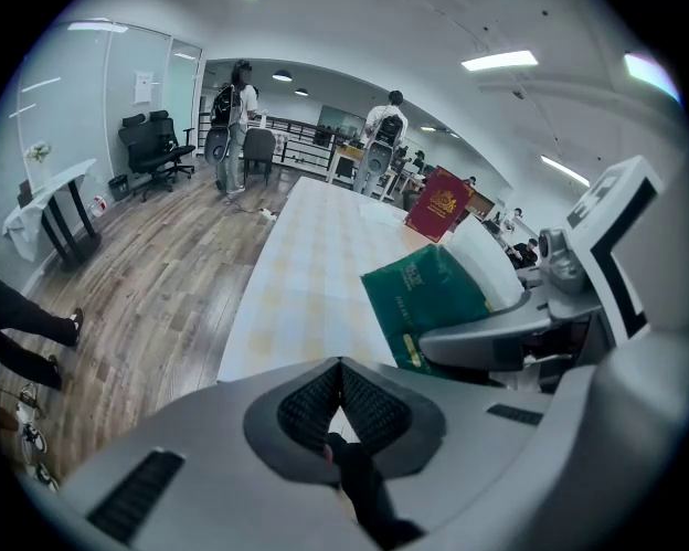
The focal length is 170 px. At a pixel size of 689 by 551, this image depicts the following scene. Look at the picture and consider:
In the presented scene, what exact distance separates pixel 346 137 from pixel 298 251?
401.1 centimetres

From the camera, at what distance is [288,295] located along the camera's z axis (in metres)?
0.252

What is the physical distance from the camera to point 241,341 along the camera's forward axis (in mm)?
179

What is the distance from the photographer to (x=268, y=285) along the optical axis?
250 millimetres

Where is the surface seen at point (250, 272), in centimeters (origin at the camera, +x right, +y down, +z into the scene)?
(-70.9, -2.6, 115.3)

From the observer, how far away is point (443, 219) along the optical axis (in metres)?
0.611

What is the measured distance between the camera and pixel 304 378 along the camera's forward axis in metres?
0.073

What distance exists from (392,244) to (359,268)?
0.664ft

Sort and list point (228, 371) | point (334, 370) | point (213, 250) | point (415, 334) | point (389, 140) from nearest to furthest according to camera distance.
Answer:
1. point (334, 370)
2. point (415, 334)
3. point (228, 371)
4. point (213, 250)
5. point (389, 140)

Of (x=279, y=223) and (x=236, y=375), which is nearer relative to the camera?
(x=236, y=375)

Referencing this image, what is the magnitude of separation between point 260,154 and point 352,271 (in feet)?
7.930

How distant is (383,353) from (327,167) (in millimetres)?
4052

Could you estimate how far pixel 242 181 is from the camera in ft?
6.901

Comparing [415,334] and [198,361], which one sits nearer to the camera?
[415,334]

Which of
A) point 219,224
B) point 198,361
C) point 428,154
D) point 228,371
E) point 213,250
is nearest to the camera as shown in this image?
point 228,371

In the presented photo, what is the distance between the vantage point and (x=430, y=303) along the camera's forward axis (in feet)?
0.383

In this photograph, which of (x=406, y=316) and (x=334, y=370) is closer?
(x=334, y=370)

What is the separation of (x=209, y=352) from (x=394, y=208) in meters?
1.248

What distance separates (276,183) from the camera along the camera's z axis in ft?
7.935

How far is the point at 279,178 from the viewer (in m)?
2.611

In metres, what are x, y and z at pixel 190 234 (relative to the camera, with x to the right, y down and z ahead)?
(-1.394, -0.376, 1.164)

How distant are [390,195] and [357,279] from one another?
13.309 ft

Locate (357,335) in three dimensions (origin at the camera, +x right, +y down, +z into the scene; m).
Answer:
(0.020, 0.092, 0.247)
